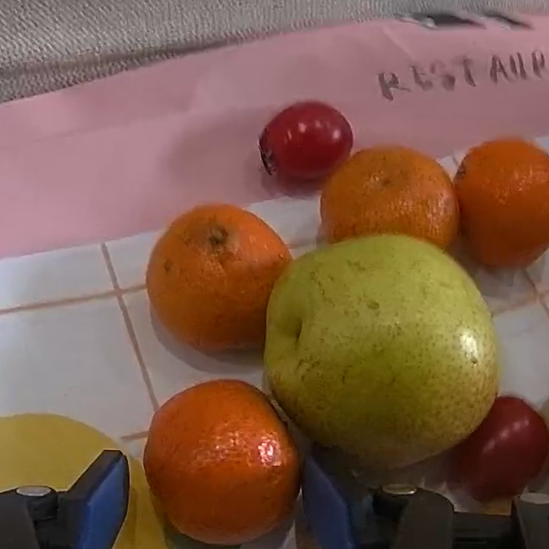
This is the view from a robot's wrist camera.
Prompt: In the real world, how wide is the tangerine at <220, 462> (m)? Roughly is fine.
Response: 0.04 m

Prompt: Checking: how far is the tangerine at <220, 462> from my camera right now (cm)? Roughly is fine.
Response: 15 cm

